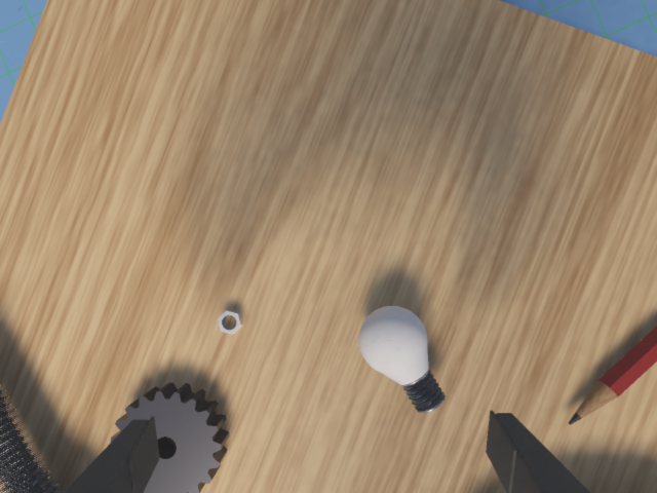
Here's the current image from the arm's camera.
- please estimate depth for the spot at 427,207
- 19.6 cm
- How far does the bulb at 401,354 lie from the point of view of this shot?
- 16.9 cm
- What's the camera's distance to the nut at 224,325?
- 19.8 cm
- What distance separates the spot at 274,81 from the camera?
- 20.0 cm
- Looking at this photo, what's the depth of the gear at 188,432?
- 18.8 cm
- what depth is the spot at 529,353 at
- 19.4 cm
- How far is the spot at 585,338 from me, looking through this camera?
- 19.3 cm
- Tell me how far into the scene the spot at 435,210 sits, measured from the camera.
- 19.6 cm
